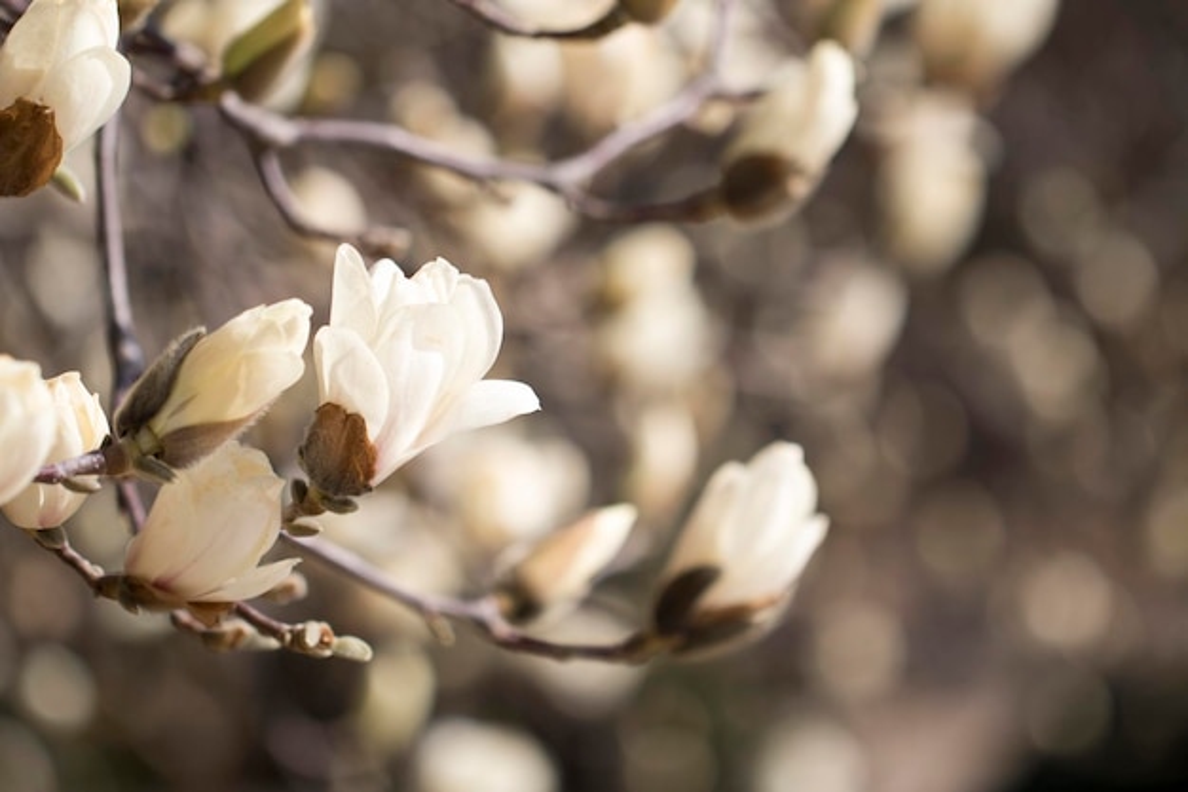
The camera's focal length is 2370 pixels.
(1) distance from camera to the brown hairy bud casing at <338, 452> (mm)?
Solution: Maybe 541 mm.
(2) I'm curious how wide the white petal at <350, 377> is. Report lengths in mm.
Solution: Around 15 mm across.
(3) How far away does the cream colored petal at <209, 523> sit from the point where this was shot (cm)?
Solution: 53.5 cm, roughly.
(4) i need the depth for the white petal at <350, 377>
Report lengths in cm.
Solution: 53.0 cm or so.
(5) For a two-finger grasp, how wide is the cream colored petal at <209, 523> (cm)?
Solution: Around 2.7 cm across.
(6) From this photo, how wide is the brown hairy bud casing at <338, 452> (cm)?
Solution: Just about 1.7 cm.
